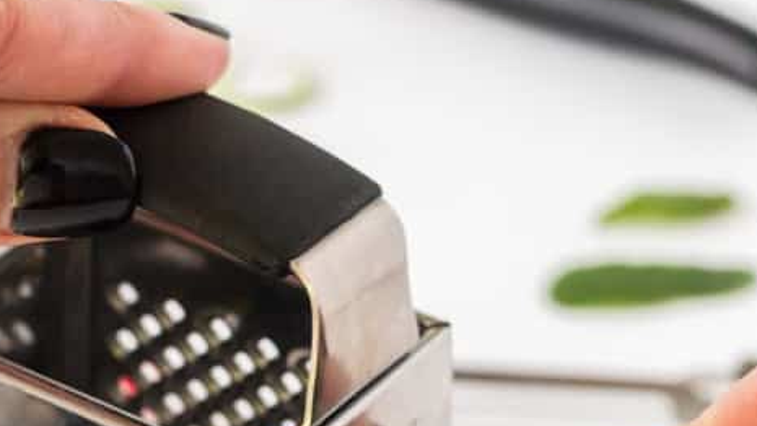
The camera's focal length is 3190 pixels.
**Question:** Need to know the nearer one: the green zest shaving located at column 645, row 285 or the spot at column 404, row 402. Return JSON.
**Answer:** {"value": "spot at column 404, row 402"}

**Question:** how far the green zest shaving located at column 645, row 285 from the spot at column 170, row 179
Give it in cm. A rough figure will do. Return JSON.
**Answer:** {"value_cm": 22}

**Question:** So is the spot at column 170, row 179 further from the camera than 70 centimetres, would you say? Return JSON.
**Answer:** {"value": false}

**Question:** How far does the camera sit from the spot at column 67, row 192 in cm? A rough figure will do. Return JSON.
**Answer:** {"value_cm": 40}

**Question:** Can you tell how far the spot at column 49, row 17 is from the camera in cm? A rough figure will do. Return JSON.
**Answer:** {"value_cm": 40}

